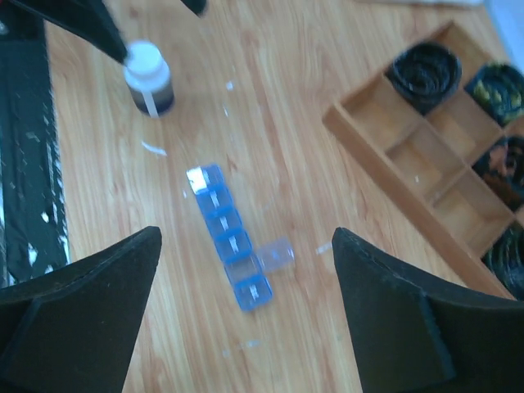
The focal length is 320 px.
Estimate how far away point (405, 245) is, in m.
0.419
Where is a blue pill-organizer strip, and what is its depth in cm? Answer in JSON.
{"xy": [251, 288], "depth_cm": 35.4}
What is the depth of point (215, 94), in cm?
43.4
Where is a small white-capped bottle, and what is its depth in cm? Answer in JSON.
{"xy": [146, 70], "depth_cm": 33.8}
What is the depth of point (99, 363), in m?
0.095
